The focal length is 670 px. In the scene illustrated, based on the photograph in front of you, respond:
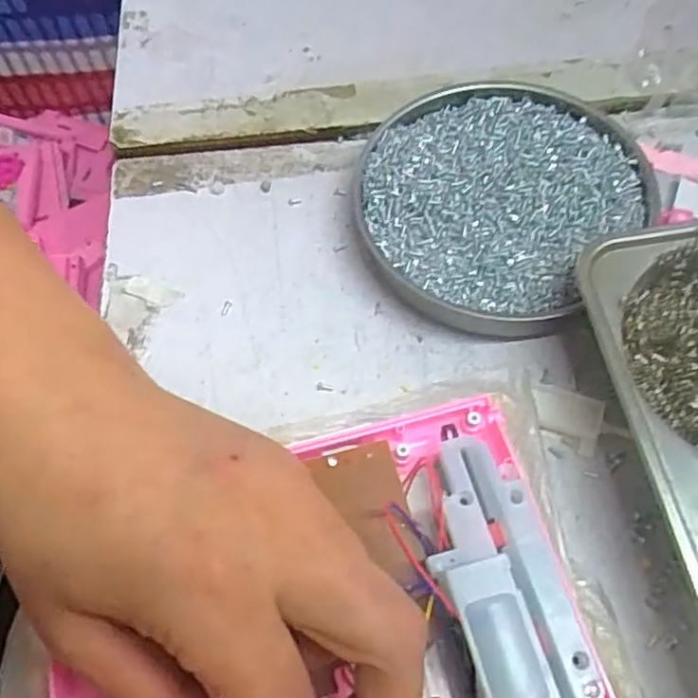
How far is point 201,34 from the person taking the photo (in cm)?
39.5

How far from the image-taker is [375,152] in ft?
1.055

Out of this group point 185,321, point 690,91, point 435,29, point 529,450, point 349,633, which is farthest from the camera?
point 435,29

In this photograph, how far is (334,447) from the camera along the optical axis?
0.787ft

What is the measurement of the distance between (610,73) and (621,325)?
0.182 meters

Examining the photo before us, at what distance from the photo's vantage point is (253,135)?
35.8 centimetres

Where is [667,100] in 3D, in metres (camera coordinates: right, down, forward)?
(0.170, -0.133, 0.359)

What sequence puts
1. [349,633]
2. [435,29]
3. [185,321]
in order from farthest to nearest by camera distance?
[435,29]
[185,321]
[349,633]

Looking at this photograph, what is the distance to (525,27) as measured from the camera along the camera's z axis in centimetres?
38.7

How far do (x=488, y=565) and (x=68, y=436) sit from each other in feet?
0.404

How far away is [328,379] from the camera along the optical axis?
29.6 cm

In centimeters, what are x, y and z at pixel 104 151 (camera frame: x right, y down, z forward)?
(-39.8, -32.2, 109.2)

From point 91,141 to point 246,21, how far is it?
806 millimetres

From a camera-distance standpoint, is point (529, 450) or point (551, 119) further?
point (551, 119)

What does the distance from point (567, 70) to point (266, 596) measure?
328 mm

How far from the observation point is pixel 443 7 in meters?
0.406

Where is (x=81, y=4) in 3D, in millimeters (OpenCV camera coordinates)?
(-415, -534, 1040)

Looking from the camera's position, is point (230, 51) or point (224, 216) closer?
point (224, 216)

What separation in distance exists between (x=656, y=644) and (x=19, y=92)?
4.281 ft

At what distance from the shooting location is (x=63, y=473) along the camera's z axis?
167mm

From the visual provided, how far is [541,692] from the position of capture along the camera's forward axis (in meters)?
0.178

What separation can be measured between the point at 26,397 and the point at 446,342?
179 mm

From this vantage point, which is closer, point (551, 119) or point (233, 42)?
point (551, 119)
